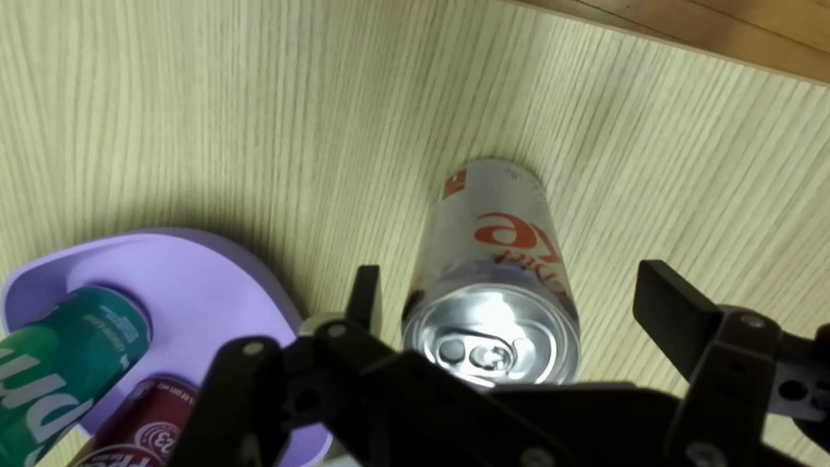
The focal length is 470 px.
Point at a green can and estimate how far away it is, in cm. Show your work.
Pixel: (67, 355)
Edge pixels: (14, 331), (92, 407)
Span in the image = sqrt((92 - 14)^2 + (407 - 331)^2) = 109 px
Physical span: about 5.5 cm
Depth = focal length * physical span / span in the image = 470 * 5.5 / 109 = 23.7 cm
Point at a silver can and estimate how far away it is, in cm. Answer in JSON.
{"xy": [491, 320], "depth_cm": 14.0}
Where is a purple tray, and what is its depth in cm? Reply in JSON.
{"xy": [209, 292], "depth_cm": 28.3}
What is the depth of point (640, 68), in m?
0.20
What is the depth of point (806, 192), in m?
0.21
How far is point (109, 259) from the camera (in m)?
0.28
